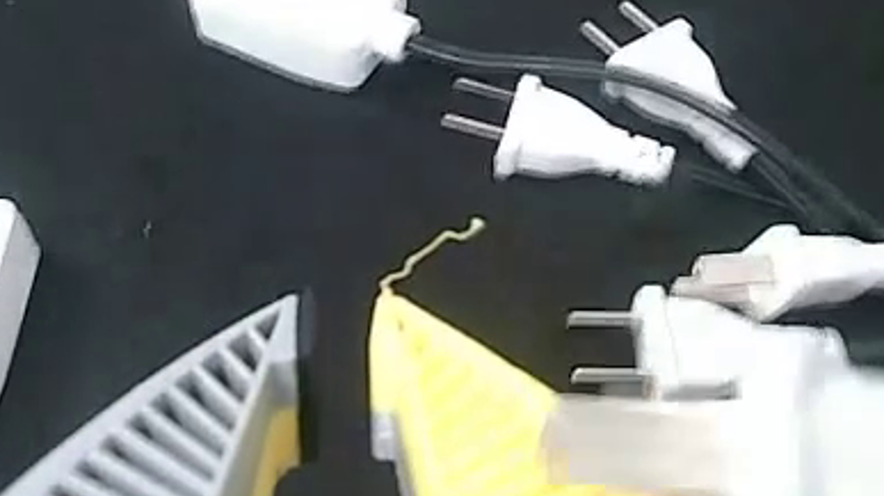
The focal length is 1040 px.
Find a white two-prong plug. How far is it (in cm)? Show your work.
Pixel: (551, 138)
Opposite edges: (556, 176), (559, 92)
Size in pixels = √((559 - 556)² + (176 - 92)²) = 84 px
True size ≈ 2.0 cm
Distance from the camera = focal length × true size / size in pixels = 1040 × 2.0 / 84 = 24.8 cm
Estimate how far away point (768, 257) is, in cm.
20.8
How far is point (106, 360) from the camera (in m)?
0.212
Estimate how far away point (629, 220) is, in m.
0.231
